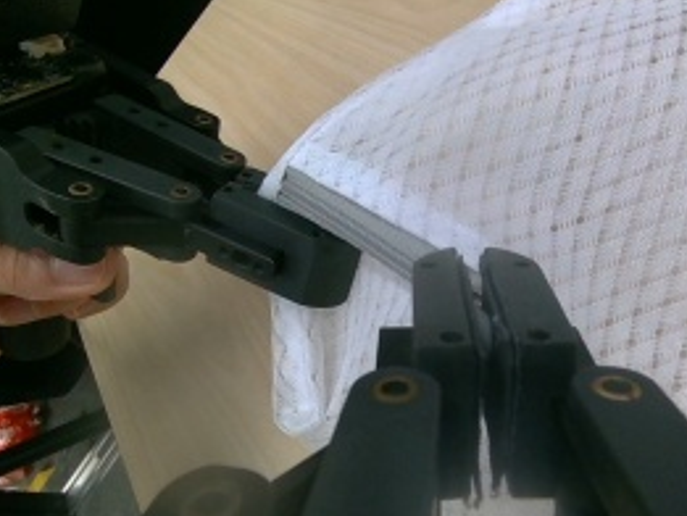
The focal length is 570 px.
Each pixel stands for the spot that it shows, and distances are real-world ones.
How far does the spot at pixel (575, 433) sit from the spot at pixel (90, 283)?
11.9 centimeters
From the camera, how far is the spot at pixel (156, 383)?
28.1 centimeters
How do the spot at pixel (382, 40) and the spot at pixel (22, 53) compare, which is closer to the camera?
The spot at pixel (22, 53)
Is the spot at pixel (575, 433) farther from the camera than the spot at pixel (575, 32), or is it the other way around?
The spot at pixel (575, 32)
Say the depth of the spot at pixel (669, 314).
13.1 centimeters
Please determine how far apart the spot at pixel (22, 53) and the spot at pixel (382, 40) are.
15.8 centimeters
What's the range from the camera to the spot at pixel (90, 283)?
14.5 centimeters
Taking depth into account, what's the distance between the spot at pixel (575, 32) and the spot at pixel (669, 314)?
8.3 centimeters
